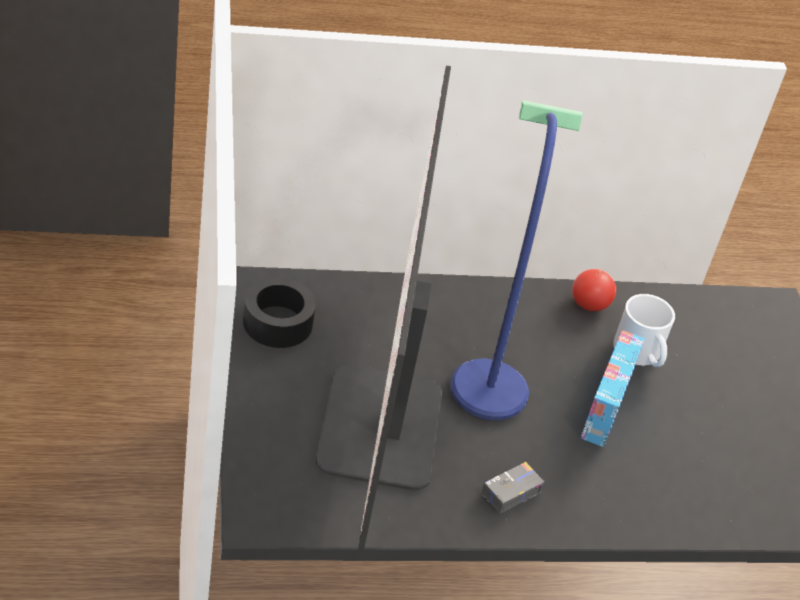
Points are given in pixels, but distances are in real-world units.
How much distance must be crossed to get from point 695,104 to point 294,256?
824 mm

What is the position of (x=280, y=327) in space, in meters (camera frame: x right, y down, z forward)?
(-0.184, 0.042, 2.213)

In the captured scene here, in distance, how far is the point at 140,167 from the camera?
3.40m

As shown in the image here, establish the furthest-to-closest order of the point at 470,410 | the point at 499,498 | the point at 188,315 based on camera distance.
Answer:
the point at 188,315 > the point at 470,410 > the point at 499,498

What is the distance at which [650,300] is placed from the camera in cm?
233.9

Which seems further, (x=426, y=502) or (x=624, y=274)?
(x=624, y=274)

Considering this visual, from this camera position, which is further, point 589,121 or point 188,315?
point 188,315

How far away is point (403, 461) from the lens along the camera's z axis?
210.0 centimetres

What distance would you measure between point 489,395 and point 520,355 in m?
0.13

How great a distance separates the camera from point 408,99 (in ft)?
8.51

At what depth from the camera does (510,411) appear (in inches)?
86.41

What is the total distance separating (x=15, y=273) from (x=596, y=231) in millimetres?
1410

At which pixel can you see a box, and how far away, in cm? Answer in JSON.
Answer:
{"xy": [612, 388], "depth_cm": 215.3}

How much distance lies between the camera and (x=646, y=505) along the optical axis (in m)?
2.12

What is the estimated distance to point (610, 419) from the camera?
7.051ft

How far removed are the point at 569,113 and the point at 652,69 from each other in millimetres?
571

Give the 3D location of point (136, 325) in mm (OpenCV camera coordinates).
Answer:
(-612, 59, 3331)

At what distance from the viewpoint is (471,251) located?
113.01 inches
